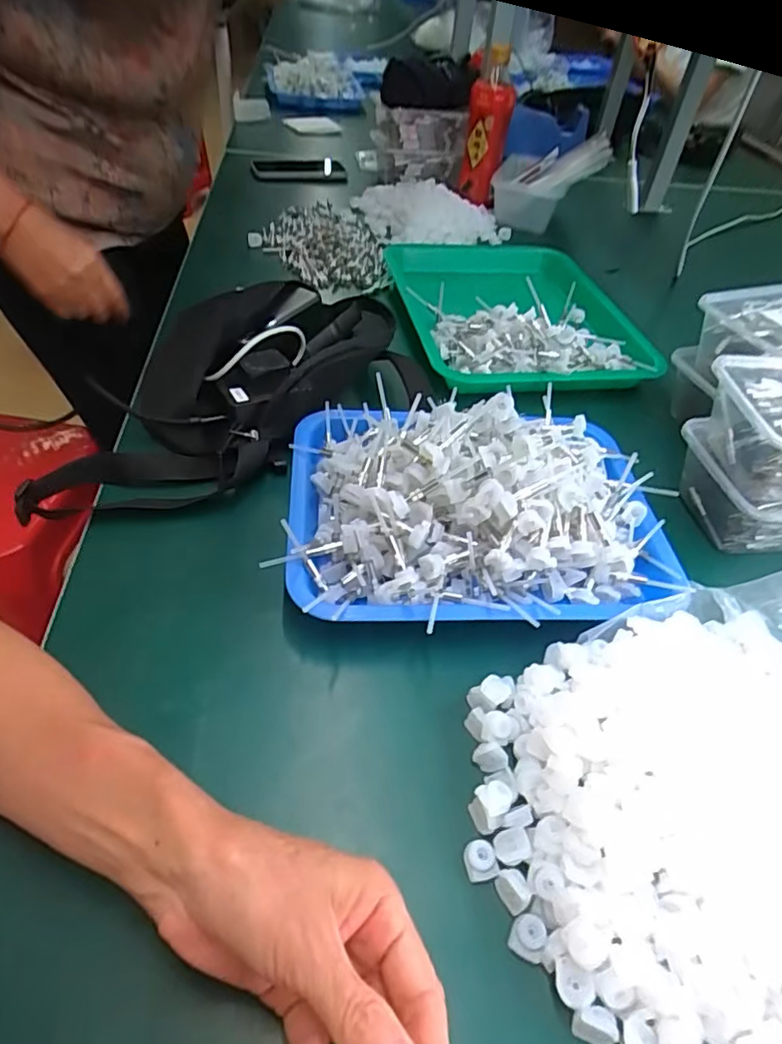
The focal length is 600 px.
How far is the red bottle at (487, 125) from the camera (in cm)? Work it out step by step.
Endpoints: (505, 45), (476, 205)
Physical size ≈ 25.0 cm
Size in pixels = √((505 − 476)² + (205 − 45)²) = 163 px
Distance from the camera = focal length × physical size ÷ size in pixels = 600 × 25.0 ÷ 163 = 92.0 cm
